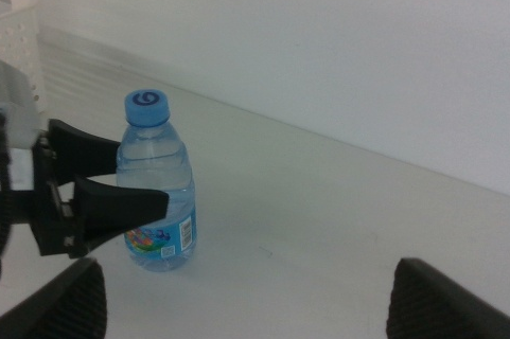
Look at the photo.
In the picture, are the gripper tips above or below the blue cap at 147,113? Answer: Below
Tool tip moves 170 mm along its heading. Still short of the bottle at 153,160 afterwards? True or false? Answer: True
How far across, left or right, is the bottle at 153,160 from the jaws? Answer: 61 mm to the left
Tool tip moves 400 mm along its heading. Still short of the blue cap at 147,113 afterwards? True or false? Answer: False
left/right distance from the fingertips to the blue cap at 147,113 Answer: 61 mm to the left
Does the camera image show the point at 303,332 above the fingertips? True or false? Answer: False
